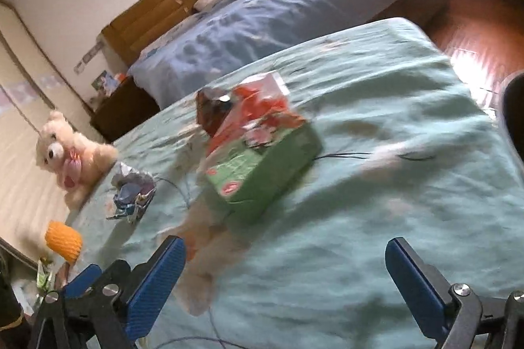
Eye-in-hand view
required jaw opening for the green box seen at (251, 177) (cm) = 7.1
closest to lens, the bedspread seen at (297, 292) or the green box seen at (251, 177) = bedspread
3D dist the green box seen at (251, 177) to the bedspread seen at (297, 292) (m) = 0.081
